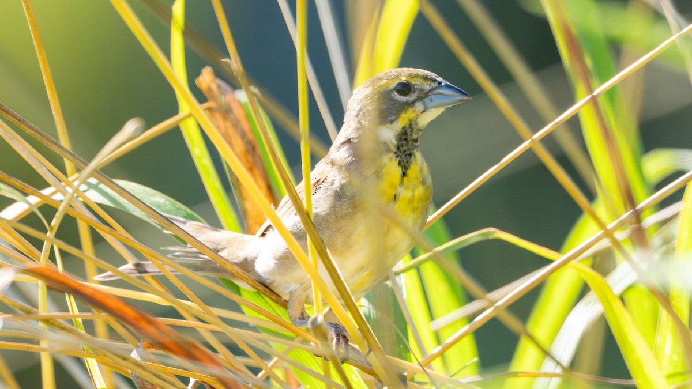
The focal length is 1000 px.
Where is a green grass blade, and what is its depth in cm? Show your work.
Location: (551, 306)
Opposite edges: (512, 388), (598, 201)
Span in pixels = sqrt((598 - 512)**2 + (388 - 201)**2) = 206 px
True span ~ 6.4 cm
Distance = focal length * true span / span in pixels = 1000 * 6.4 / 206 = 31.1 cm
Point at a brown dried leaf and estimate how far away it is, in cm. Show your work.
Location: (236, 141)
Opposite edges: (207, 66), (263, 223)
Span in pixels = sqrt((263 - 207)**2 + (223 - 66)**2) = 167 px
True span ~ 5.6 cm
Distance = focal length * true span / span in pixels = 1000 * 5.6 / 167 = 33.5 cm
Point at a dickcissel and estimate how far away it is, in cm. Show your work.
Location: (343, 196)
Opposite edges: (100, 279), (466, 93)
Span in pixels = sqrt((466 - 100)**2 + (279 - 93)**2) = 411 px
True span ~ 14.3 cm
Distance = focal length * true span / span in pixels = 1000 * 14.3 / 411 = 34.8 cm
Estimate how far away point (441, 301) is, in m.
0.322
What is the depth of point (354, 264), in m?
0.337
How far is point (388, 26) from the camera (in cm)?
32.6
